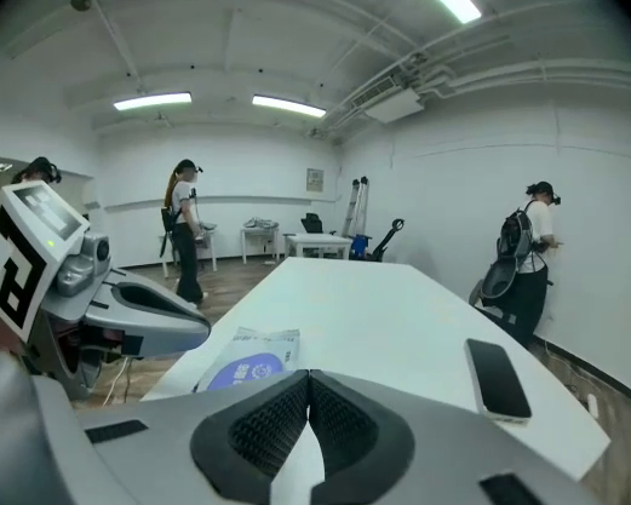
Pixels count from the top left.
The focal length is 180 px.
The camera sees the spot at column 449, row 189 at a depth of 2.23 m.
The real-world distance between the spot at column 345, row 172 and the spot at column 263, row 201 is approximately 2.13 m.
The spot at column 345, row 172 appears at a camera distance of 4.42 m.
The spot at column 441, row 174 is at a depth of 2.33 m.
Measured point to point, the spot at column 190, row 294 and the spot at column 413, row 138 are 4.01 m apart.
